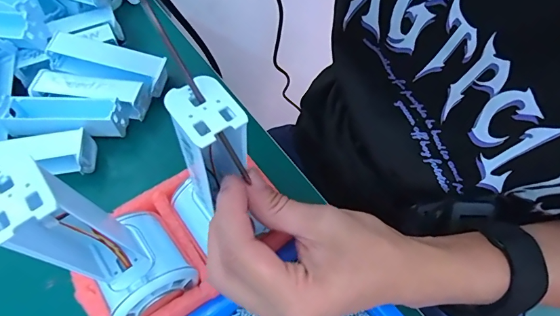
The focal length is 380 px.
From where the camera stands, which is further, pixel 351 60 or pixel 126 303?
pixel 351 60

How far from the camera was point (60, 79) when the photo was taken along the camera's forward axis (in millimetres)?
373

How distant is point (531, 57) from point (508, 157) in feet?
0.203

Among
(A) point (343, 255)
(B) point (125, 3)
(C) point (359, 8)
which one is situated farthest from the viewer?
(B) point (125, 3)

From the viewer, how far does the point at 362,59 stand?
0.347 m

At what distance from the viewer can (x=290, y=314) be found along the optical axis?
17.0 cm

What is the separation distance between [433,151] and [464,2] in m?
0.113

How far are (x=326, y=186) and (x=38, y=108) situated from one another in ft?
0.930

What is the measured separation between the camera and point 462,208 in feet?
0.837

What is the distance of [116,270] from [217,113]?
123 mm

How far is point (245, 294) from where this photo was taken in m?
0.178

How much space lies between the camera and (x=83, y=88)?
36.9 cm

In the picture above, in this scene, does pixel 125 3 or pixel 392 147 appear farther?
pixel 125 3

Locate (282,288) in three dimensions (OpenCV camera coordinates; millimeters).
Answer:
(1, 58, 168)

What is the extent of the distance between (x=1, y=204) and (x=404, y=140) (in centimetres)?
28.0

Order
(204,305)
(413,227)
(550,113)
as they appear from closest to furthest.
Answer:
1. (550,113)
2. (204,305)
3. (413,227)

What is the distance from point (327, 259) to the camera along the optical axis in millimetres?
183

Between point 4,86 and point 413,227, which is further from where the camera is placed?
point 4,86

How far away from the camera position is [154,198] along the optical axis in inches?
11.08

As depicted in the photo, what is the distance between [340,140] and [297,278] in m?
0.249

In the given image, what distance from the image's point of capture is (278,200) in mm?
202

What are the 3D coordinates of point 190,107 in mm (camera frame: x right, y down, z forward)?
(-38, -21, 167)

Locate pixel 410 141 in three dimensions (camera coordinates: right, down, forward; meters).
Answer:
(0.111, -0.014, 0.322)
